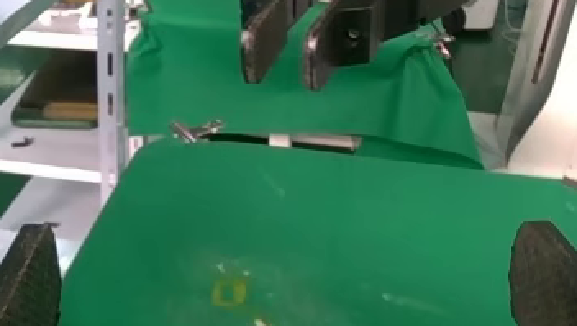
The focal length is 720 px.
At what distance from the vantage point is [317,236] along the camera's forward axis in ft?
2.478

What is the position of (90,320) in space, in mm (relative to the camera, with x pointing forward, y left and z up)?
(617, 176, -140)

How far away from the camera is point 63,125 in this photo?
1757mm

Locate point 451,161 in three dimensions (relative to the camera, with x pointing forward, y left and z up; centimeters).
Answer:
(125.0, -27.6, 0.1)

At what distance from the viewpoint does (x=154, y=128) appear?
1.340 metres

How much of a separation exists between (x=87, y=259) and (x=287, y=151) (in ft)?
1.015

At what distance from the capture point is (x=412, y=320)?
0.660 meters

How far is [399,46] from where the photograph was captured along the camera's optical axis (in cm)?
119.4

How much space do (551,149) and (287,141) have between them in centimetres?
94.5

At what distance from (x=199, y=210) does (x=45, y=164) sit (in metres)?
0.972

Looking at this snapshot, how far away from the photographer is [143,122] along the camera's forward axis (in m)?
1.339

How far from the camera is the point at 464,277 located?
721 mm

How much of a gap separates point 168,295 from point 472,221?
35.6 centimetres

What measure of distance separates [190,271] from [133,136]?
0.717 metres

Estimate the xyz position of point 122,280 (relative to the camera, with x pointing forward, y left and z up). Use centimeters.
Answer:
(66.5, 15.9, -11.3)

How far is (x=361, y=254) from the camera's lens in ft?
2.420

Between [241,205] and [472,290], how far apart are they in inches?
10.14

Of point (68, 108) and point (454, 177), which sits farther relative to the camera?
point (68, 108)

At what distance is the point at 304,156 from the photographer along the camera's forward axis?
0.893 meters
